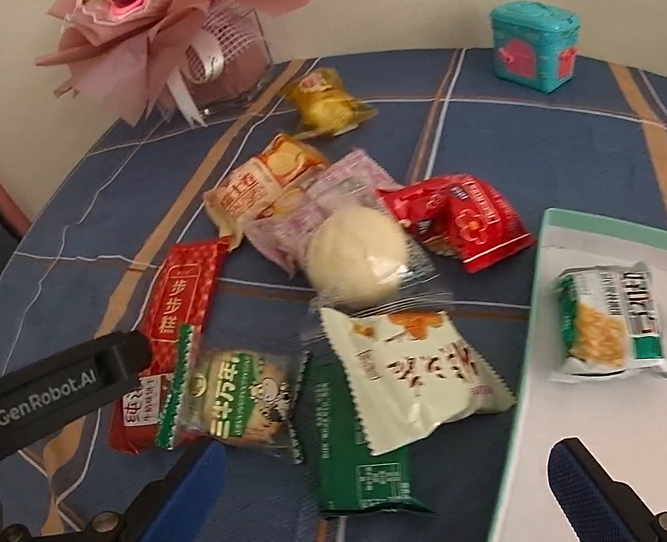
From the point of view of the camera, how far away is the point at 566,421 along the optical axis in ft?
0.502

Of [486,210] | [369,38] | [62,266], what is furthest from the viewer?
[369,38]

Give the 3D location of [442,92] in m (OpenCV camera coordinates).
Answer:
(0.104, -0.185, 0.355)

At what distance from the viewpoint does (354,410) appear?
0.547ft

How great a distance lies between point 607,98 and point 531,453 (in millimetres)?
365

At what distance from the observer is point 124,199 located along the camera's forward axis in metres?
0.415

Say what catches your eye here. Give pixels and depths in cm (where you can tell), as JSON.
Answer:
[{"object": "counter", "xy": [566, 132], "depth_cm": 27.8}, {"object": "pink paper bouquet", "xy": [143, 0]}, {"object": "green-and-white cracker packet", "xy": [611, 322], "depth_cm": 14.9}]

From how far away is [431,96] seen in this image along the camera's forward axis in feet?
1.155

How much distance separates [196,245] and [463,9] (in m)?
0.419

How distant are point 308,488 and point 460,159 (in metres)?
0.254

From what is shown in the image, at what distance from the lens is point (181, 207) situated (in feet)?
1.174

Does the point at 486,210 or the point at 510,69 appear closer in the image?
the point at 486,210

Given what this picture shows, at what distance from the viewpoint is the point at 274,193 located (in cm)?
29.4

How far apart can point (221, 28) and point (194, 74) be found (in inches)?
2.42

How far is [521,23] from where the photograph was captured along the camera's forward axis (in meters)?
0.287

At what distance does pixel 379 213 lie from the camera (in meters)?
0.209

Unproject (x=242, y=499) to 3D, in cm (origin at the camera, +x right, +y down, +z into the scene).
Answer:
(-5.3, 11.9, 17.7)
